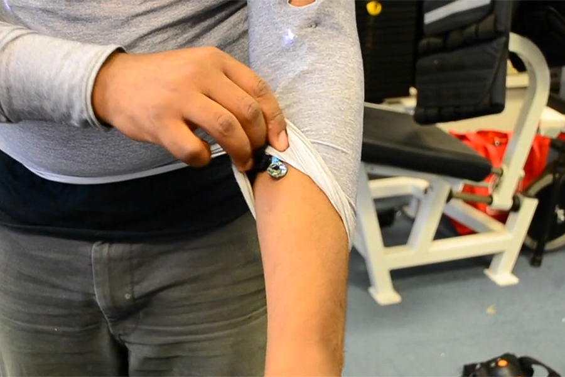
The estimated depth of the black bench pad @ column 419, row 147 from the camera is 2.32 metres.
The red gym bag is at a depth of 2.80 metres.
